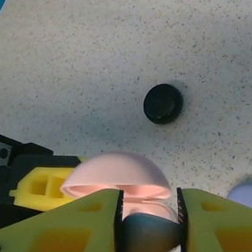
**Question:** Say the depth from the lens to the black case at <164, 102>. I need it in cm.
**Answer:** 40.2

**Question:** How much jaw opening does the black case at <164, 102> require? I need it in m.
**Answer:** 0.047

